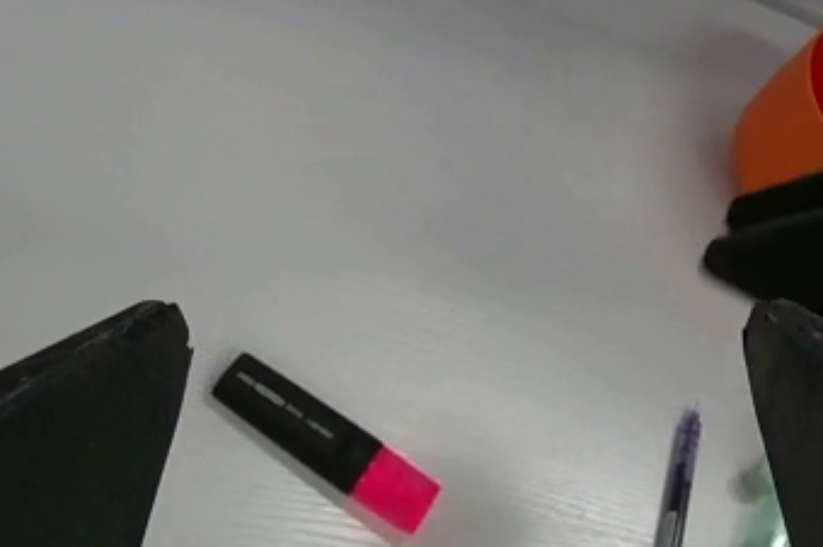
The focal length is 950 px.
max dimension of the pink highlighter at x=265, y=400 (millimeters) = 103
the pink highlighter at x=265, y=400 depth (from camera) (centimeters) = 39.1
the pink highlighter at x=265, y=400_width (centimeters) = 2.4
